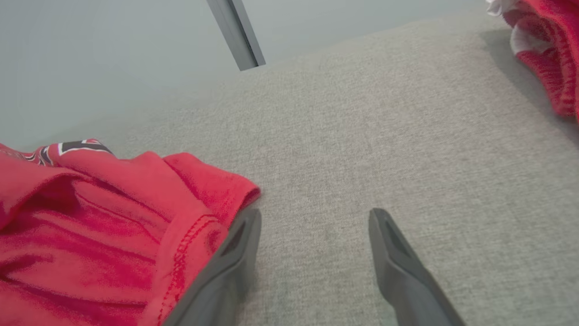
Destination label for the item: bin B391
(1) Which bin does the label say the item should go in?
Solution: The item should go in bin B391.
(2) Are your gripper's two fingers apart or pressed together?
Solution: Apart, with the gripper open
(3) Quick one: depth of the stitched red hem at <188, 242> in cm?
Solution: 11.4 cm.
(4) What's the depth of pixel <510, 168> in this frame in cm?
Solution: 12.9 cm.
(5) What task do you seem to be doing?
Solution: Handling clothes, perhaps sorting or folding
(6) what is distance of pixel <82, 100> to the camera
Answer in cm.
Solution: 76.7 cm.
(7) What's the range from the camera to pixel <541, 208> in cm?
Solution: 11.1 cm.
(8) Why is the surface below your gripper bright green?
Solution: It isn't green; it's grey
